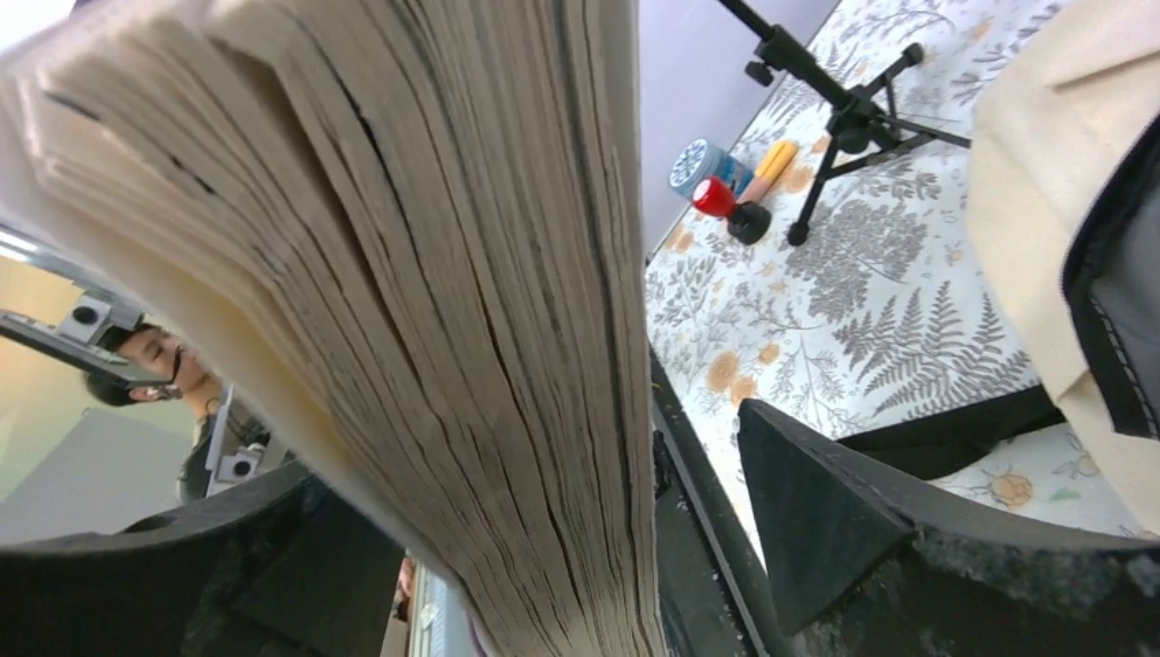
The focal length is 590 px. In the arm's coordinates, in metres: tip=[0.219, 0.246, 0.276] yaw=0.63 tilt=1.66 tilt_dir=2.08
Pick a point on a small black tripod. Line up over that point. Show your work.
Small black tripod: pixel (859, 123)
Spot straight below the gripper: (1101, 648)
Offset right in the image ≈ 0.067 m (measured in the arm's xy plane; from this camera angle, the point appears left of the landing spot)
Offset up in the image ≈ 0.333 m
Image right, in the arm's axes = (cos(yaw), sin(yaw)) = (cos(0.63), sin(0.63)) = (0.808, 0.589)
Image up, in the arm's axes = (-sin(yaw), cos(yaw)) = (-0.589, 0.808)
Move = offset right * image right + offset up * image up = 0.067 * (0.808, 0.589) + 0.333 * (-0.589, 0.808) = (-0.142, 0.309) m
Target = tip + move = (0.219, 0.246) + (-0.142, 0.309) = (0.077, 0.555) m
Distance to move = sqrt((-0.142)^2 + 0.309^2) = 0.340 m
Lined up already (within 0.02 m)? 0.340 >= 0.02, so no
